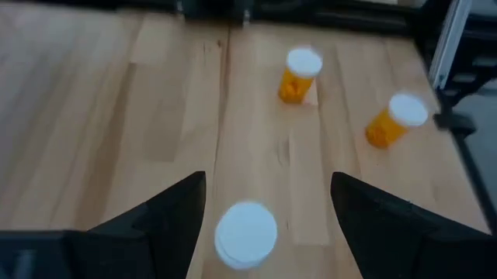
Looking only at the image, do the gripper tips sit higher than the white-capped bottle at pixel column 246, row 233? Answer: yes
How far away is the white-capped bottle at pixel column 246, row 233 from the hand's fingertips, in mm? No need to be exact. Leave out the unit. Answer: 90
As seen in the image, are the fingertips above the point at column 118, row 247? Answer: yes
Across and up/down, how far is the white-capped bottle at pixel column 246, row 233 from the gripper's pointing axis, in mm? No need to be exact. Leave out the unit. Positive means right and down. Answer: -13, 71
